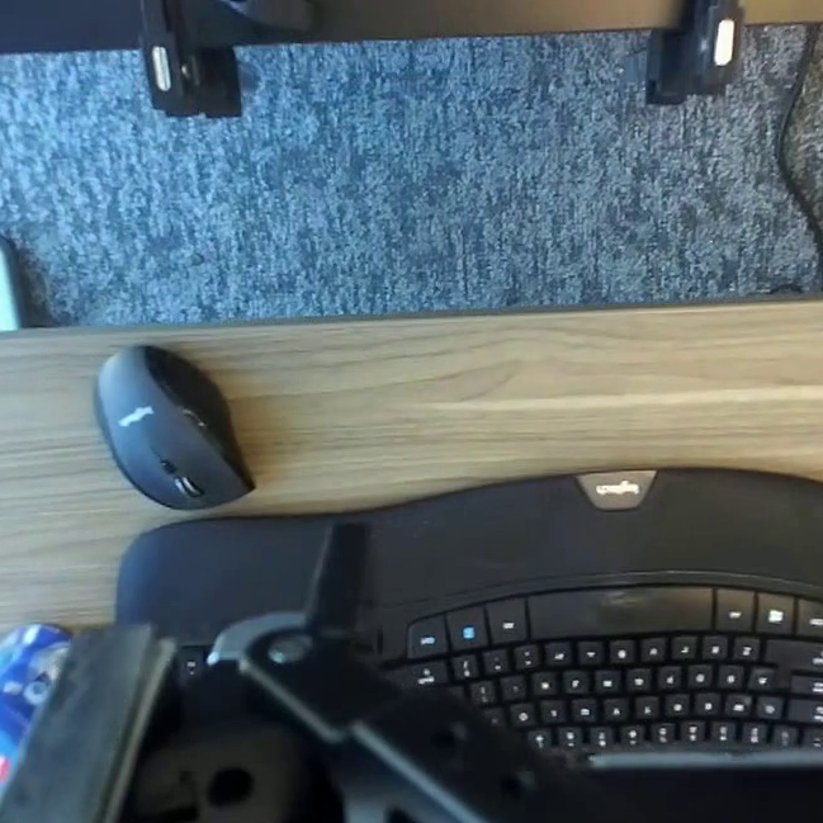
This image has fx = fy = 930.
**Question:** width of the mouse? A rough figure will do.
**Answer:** Looks like 7cm.

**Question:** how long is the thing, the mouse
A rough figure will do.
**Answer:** I make the mouse about 10cm.

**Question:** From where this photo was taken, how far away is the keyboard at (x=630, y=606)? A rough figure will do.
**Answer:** I'd say 55cm.

